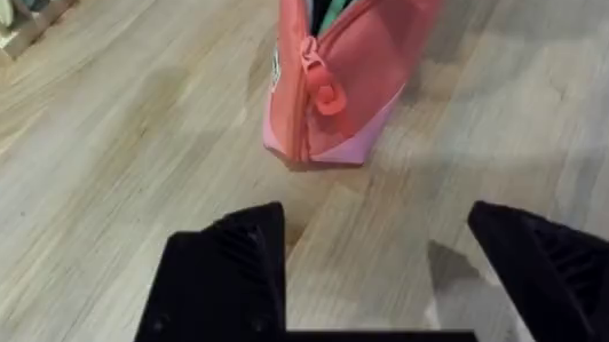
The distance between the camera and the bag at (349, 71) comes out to 25cm.
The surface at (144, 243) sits 28cm from the camera.
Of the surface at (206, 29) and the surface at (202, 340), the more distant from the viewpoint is the surface at (206, 29).
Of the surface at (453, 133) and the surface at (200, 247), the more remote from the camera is the surface at (453, 133).
